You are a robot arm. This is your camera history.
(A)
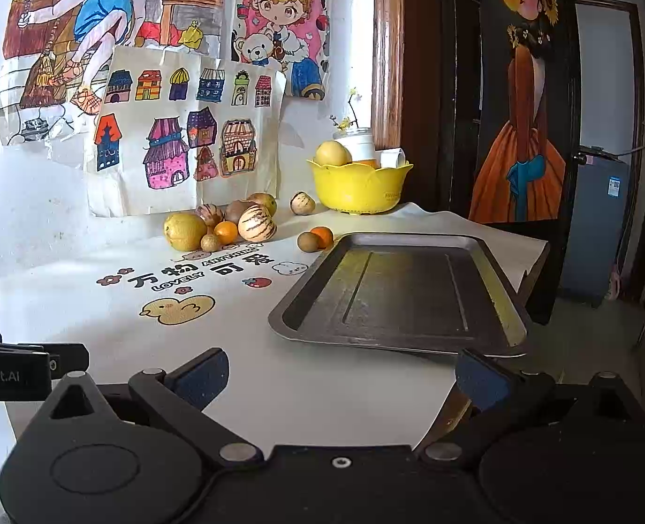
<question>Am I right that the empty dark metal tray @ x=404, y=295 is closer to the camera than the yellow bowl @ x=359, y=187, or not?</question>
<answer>yep</answer>
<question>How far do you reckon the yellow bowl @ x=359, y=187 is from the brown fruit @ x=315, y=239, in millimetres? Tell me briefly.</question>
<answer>~212mm</answer>
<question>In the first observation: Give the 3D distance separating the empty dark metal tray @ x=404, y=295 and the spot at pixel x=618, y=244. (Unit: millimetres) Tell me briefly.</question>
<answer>Around 2028mm.</answer>
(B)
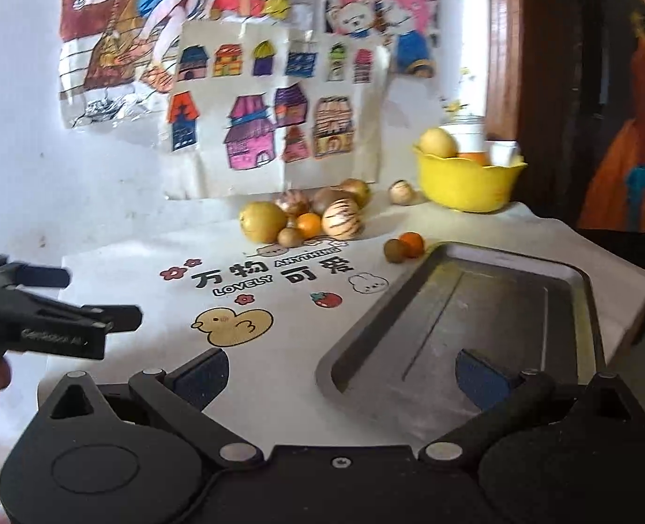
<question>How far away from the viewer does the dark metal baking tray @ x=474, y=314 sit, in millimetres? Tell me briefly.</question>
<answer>308mm or so.</answer>
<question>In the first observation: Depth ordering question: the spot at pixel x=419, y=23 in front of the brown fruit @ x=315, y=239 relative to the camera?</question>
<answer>nope</answer>
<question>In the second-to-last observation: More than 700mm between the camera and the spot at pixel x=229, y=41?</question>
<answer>nope</answer>
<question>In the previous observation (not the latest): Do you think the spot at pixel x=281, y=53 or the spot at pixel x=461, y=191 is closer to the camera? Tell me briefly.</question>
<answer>Looks like the spot at pixel x=281, y=53.</answer>
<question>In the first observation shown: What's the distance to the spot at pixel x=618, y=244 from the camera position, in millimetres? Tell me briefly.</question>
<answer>Close to 1509mm.</answer>
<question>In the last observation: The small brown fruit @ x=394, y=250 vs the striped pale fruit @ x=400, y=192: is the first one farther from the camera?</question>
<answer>nope</answer>
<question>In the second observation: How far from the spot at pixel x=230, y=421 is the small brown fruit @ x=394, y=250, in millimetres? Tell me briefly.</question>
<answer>That's roughly 272mm.</answer>
